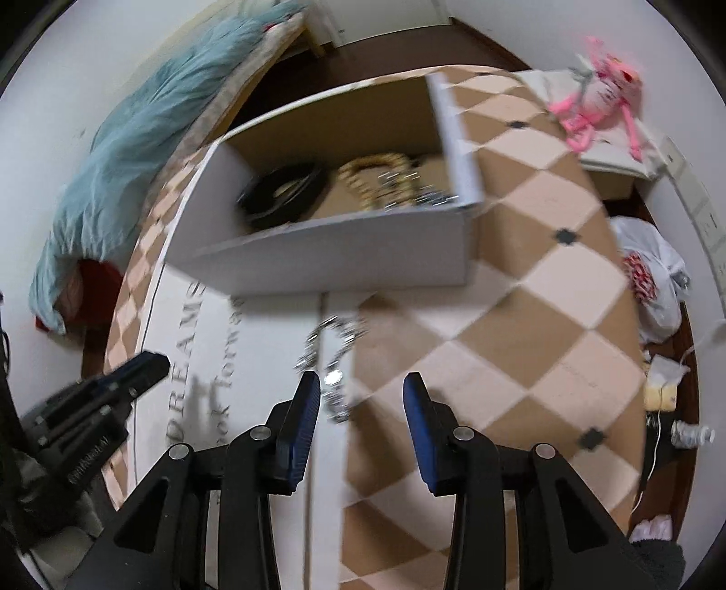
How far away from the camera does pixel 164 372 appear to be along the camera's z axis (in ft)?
0.499

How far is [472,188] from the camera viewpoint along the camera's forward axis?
0.088m

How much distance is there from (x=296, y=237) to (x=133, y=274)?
35.1 centimetres

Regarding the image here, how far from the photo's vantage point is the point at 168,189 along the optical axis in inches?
13.81

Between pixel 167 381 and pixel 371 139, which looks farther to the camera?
pixel 167 381

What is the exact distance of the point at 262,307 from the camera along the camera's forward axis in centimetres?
19.2

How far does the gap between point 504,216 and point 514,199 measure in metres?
0.017

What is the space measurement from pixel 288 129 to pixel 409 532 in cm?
27.4

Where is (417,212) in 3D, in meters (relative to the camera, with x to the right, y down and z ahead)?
(0.020, -0.034, 0.093)

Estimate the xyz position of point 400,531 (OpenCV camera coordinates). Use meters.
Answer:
(0.021, 0.120, 0.115)

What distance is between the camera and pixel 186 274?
0.160 metres

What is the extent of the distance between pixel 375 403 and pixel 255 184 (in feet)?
0.600

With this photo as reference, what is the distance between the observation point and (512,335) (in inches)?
5.20

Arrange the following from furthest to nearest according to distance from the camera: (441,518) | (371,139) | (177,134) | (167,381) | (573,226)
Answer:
1. (177,134)
2. (167,381)
3. (371,139)
4. (573,226)
5. (441,518)

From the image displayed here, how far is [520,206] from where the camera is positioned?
15.2 cm

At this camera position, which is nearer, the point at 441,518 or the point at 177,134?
the point at 441,518

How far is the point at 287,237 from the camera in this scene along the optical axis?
115 mm
